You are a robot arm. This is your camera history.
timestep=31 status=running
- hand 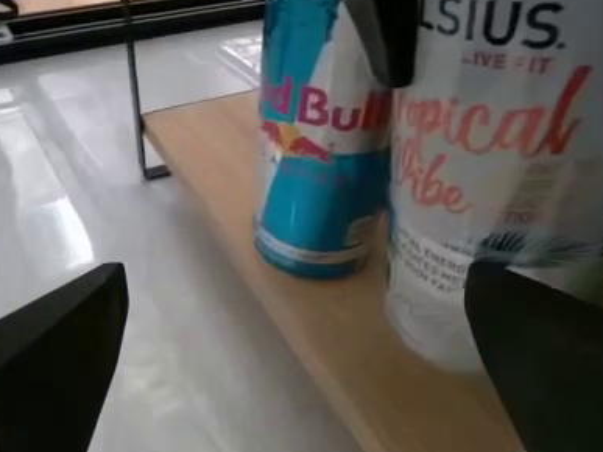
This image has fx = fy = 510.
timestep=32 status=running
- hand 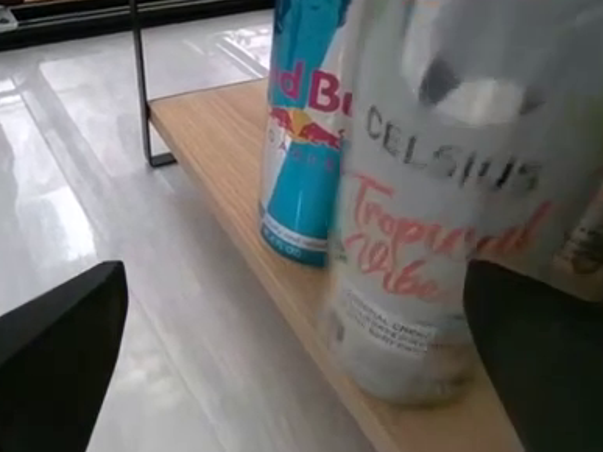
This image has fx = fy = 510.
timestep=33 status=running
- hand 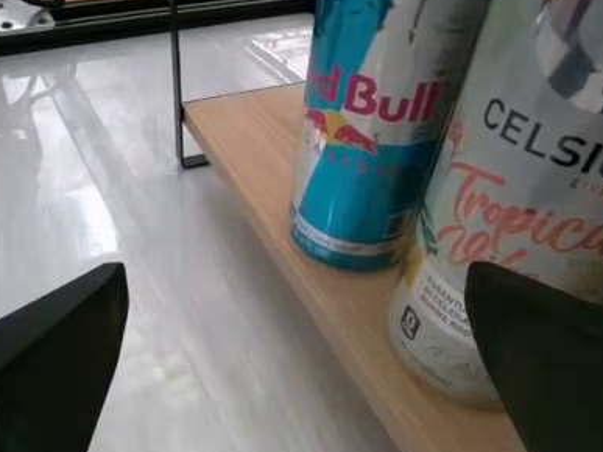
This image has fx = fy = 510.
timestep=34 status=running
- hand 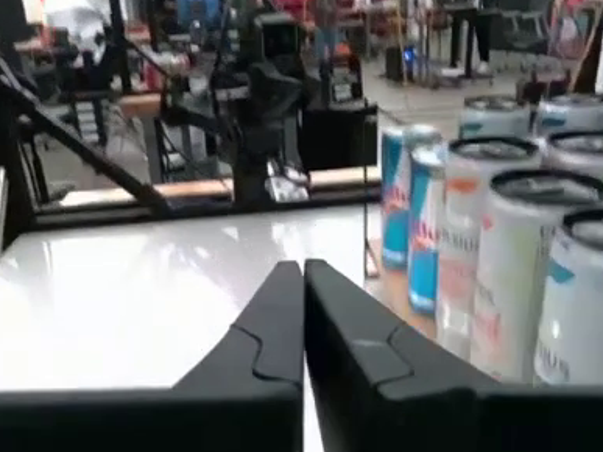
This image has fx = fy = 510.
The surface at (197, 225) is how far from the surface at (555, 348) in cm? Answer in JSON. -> {"answer_cm": 59.4}
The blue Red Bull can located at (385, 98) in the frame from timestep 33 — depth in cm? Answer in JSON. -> {"answer_cm": 15.6}
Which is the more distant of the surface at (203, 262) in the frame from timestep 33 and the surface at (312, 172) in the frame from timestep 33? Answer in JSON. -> {"answer": "surface at (203, 262) in the frame from timestep 33"}
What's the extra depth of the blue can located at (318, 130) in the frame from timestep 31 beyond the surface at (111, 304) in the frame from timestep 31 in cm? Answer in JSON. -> {"answer_cm": 6.8}
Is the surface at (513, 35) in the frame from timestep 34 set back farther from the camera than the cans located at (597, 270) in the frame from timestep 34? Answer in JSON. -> {"answer": true}
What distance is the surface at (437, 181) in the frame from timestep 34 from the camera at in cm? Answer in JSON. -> {"answer_cm": 37.7}
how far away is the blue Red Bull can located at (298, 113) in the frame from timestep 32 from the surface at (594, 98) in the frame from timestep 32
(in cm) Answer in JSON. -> {"answer_cm": 9.0}
